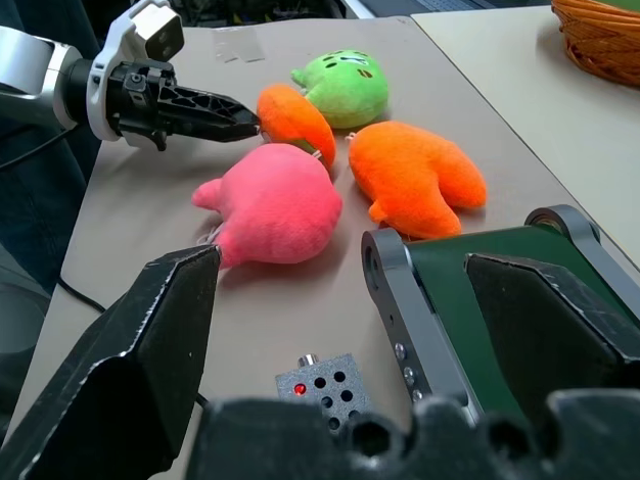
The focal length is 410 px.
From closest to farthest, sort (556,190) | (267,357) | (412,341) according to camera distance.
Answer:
(412,341), (267,357), (556,190)

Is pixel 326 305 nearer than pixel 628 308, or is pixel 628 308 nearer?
pixel 628 308

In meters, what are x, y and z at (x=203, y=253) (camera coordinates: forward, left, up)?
(0.090, 0.026, -0.003)

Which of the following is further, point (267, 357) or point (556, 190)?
point (556, 190)

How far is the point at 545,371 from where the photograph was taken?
74 mm

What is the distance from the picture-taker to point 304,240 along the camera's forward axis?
0.815 ft

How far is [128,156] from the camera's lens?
1.172 ft

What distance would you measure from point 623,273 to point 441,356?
4.23 inches

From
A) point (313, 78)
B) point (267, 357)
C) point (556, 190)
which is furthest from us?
point (313, 78)

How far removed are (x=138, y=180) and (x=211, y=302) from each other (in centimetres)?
28.1

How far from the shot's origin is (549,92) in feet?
1.455

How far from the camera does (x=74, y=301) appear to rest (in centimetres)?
25.7

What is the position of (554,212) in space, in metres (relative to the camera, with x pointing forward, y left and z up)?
(0.220, -0.128, 0.015)

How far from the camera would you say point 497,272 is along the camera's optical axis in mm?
88

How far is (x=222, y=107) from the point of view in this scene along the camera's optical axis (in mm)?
308

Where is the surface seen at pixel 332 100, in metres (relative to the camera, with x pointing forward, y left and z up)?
(0.361, -0.011, 0.125)

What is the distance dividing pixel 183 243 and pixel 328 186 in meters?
0.112

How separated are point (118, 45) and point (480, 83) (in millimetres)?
372

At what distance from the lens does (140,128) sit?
0.999ft

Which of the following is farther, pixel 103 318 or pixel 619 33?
pixel 619 33

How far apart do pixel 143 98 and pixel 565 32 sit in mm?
481

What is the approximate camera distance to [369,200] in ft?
1.043

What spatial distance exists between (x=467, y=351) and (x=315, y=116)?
22.0 cm
